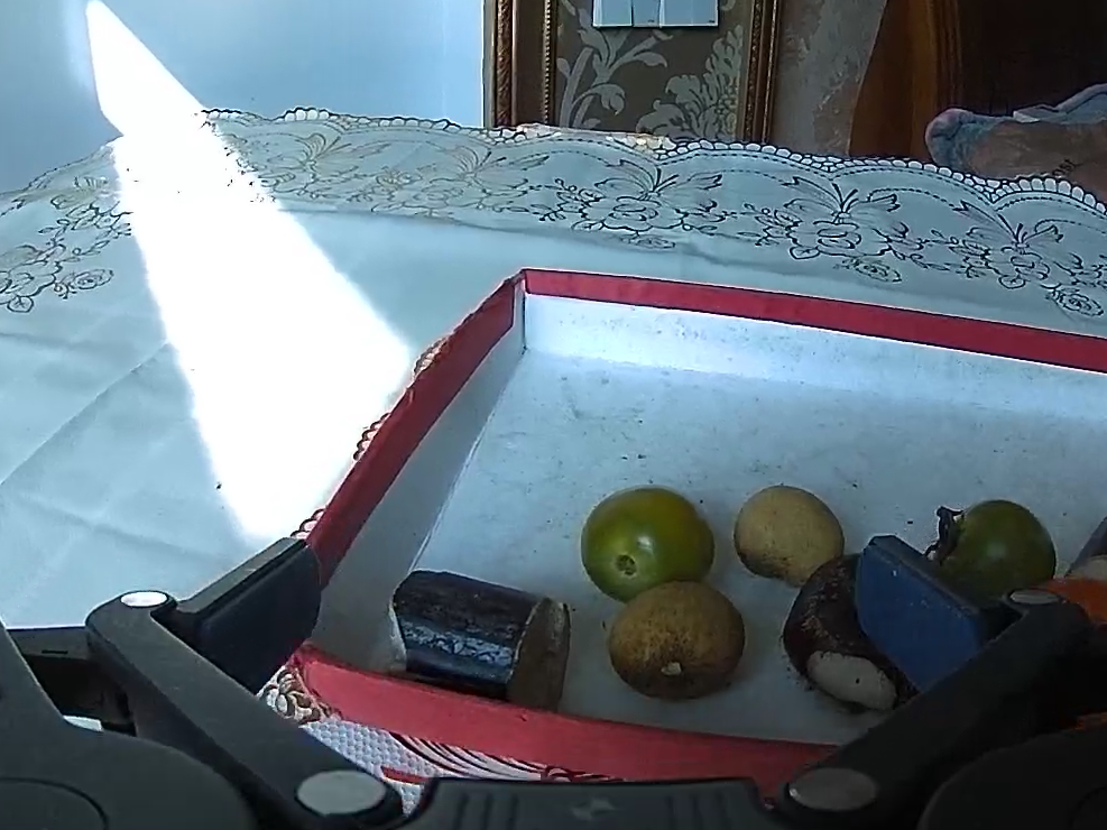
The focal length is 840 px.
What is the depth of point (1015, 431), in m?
0.284
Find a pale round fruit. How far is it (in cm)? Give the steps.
Position in the image: (789, 531)
Edge pixels: (745, 564), (826, 503)
Size in the image = sqrt((826 - 745)^2 + (564 - 503)^2) = 101 px
Real size: about 2.8 cm
Depth = focal length * real size / size in the image = 840 * 2.8 / 101 = 23.3 cm
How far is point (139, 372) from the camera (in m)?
0.299
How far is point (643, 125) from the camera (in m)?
0.962
